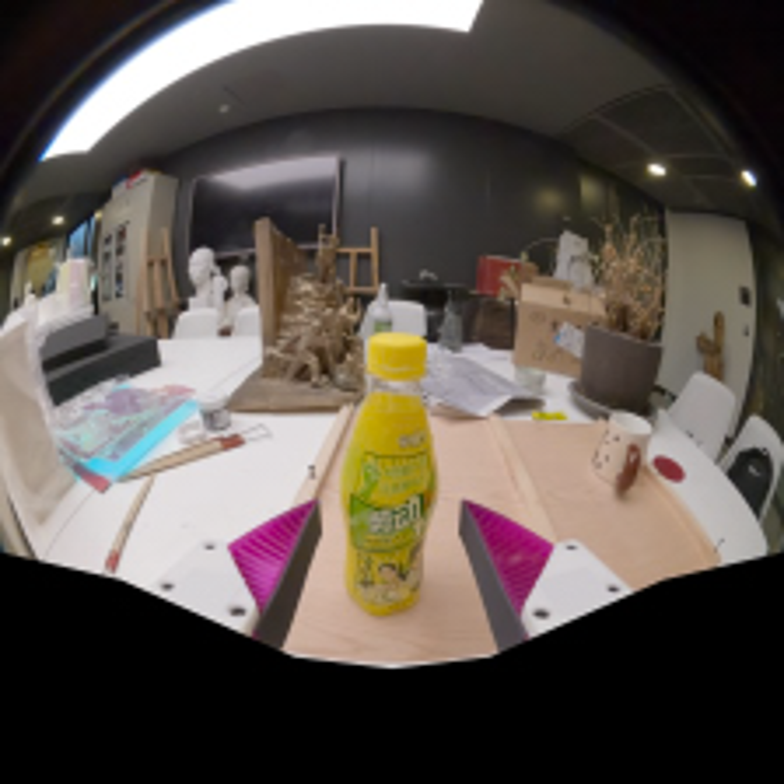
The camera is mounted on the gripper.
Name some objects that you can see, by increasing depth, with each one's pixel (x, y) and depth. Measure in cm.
yellow plastic bottle: [390, 488], 16.0 cm
white spotted mug: [621, 453], 35.7 cm
paintbrush: [215, 446], 42.9 cm
small glass jar: [215, 414], 48.6 cm
dark potted dried plant: [621, 362], 52.5 cm
brown wooden sculpture: [313, 351], 62.1 cm
brown cardboard box: [544, 309], 85.6 cm
white chair: [246, 323], 152.1 cm
white chair: [194, 323], 160.6 cm
white chair: [407, 316], 187.1 cm
white plaster bust: [211, 288], 216.3 cm
white plaster bust: [239, 274], 226.0 cm

